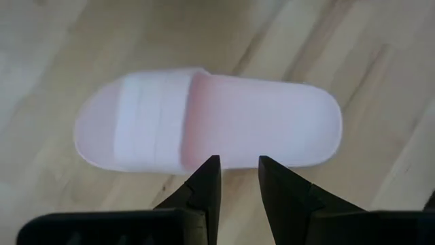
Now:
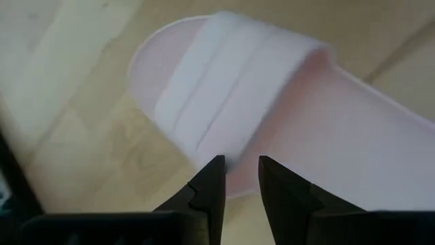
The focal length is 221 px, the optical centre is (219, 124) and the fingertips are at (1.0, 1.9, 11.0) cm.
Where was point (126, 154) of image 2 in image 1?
[59, 192]
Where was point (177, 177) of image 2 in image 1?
[108, 200]
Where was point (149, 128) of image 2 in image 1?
[76, 166]
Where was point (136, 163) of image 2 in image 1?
[70, 198]
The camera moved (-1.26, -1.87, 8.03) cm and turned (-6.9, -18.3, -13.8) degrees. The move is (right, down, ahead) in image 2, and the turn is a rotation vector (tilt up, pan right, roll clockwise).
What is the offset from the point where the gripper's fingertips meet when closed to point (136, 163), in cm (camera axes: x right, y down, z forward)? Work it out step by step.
Same point in image 1: (70, 198)
Lens distortion: small
With the camera's turn undone = (70, 198) rotated by (6.9, 18.3, 13.8) degrees = (151, 138)
Shift in y = 138 - 163 = -25 px
Pixels from centre = 138 - 124 = 14 px
Depth = (focal length * move down - pixels from centre * move ahead) / shift = (221 * (-1.87) - 14 * 8.03) / (-25) = (-413.27 - 112.42) / (-25) = -525.69 / (-25) = 21.0 cm
Right of the camera = (x - centre x) * depth / focal length = (136 - 219) * 21.0 / 221 = -7.9 cm
Down from the camera = (y - centre y) * depth / focal length = (163 - 124) * 21.0 / 221 = 3.7 cm
Offset = (right, down, depth) - fingertips = (-7.9, 3.7, 21.0) - (1.0, 1.9, 11.0) = (-8.9, 1.8, 10.0) cm
Would the fingertips close on that exact spot? no
